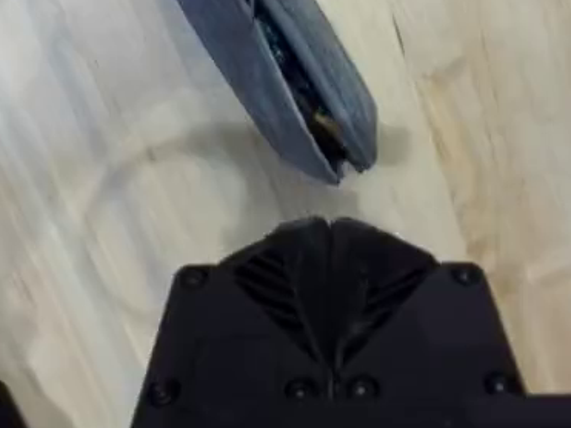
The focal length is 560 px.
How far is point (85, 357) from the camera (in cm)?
44.2
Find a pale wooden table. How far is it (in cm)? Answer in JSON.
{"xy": [28, 125], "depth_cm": 40.7}
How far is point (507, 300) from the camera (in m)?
0.494
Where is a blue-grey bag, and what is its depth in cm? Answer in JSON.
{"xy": [265, 50], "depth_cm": 33.4}
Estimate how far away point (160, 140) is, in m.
0.424
